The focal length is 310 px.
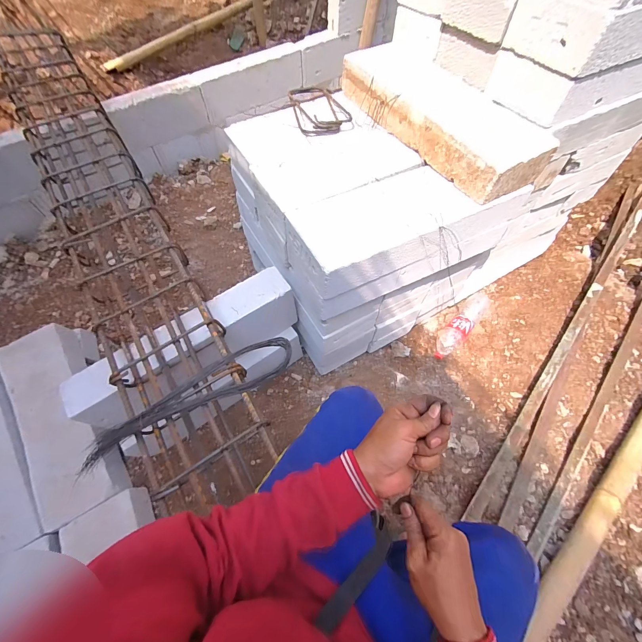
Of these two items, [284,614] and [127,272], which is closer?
[284,614]

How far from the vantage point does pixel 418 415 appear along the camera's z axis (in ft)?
1.240

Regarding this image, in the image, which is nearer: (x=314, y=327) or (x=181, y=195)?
(x=314, y=327)

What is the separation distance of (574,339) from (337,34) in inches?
71.56

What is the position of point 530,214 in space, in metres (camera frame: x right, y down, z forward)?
(0.679, -0.345, 1.015)

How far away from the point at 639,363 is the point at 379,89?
132.4 cm

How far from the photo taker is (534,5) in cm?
60.6

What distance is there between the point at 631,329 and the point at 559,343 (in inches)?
13.32

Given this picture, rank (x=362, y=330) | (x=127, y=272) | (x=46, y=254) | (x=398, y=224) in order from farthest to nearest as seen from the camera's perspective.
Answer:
(x=46, y=254)
(x=362, y=330)
(x=127, y=272)
(x=398, y=224)

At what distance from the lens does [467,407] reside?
1.115 metres

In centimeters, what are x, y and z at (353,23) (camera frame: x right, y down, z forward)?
(16.4, -151.1, 159.2)

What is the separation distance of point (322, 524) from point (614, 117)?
1.124 m

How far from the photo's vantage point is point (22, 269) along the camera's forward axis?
1.407m

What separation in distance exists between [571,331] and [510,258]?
34.3cm

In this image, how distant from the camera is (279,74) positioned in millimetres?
1573

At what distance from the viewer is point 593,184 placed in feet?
3.447

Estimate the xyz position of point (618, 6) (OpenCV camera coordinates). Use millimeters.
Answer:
(500, -529, 526)

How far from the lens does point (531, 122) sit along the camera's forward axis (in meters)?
0.715

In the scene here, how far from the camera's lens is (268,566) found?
12.96 inches

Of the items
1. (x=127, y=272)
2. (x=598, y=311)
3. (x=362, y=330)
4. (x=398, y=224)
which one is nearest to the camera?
(x=398, y=224)

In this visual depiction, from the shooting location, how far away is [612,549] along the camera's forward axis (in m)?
0.848

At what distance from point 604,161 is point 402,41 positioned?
27.77 inches

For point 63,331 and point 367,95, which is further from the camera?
point 63,331
